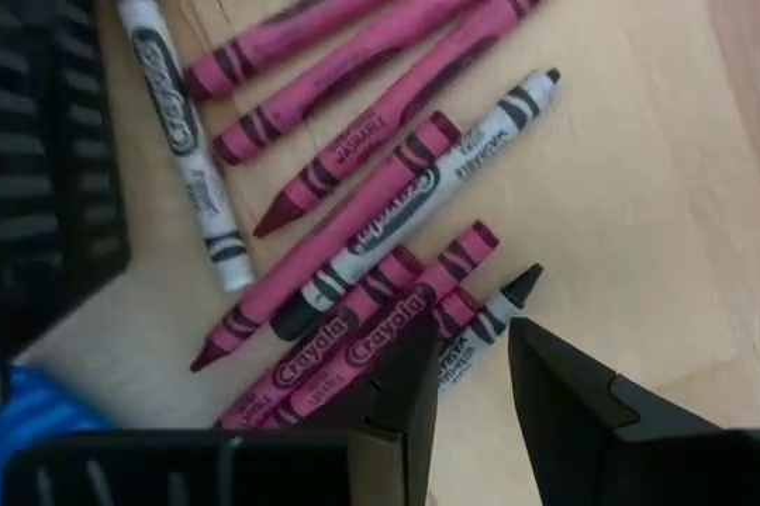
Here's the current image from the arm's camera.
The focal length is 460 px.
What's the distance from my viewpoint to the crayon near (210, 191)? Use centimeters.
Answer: Its depth is about 10.8cm.
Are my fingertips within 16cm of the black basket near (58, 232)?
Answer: Yes.
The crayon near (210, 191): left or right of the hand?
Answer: Left!
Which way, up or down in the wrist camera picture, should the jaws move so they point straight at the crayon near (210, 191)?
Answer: Up from the camera's view.
